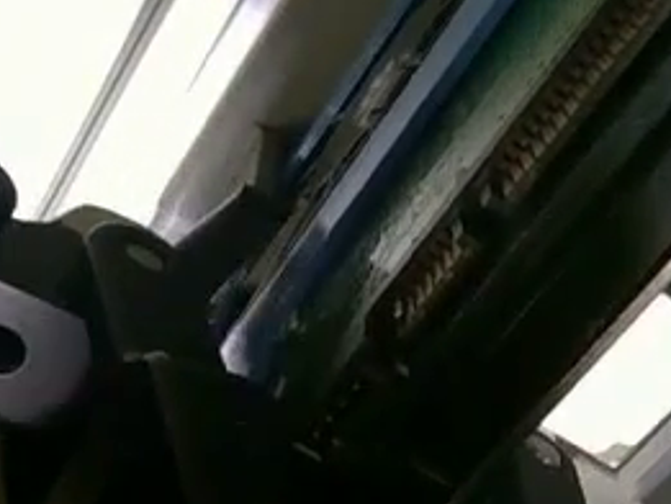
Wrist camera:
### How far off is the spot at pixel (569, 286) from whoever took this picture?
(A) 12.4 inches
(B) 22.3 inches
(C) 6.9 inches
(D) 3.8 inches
(D)

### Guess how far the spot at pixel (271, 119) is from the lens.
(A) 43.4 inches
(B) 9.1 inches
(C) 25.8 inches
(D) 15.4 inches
(B)

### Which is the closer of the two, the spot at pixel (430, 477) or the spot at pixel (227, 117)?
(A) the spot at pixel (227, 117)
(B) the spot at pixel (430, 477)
(B)

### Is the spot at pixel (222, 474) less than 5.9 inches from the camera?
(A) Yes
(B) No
(A)

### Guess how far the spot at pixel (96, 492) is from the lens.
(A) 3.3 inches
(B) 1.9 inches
(A)

